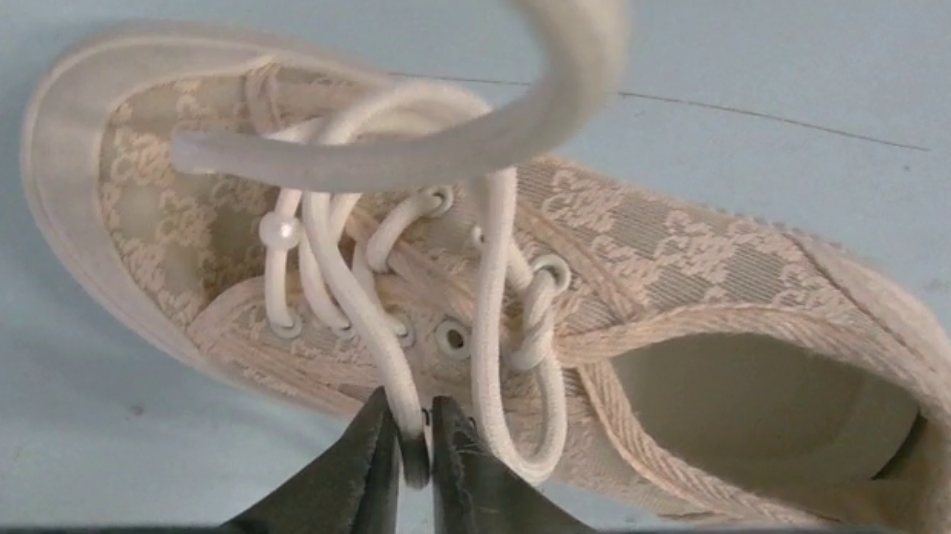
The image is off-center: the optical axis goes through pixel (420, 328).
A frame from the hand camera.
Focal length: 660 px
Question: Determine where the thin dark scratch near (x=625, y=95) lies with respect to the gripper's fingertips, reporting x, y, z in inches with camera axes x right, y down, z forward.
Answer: (2.4, -3.3, 1.6)

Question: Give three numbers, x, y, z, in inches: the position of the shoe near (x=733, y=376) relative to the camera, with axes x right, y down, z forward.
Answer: (2.9, 0.4, 6.1)

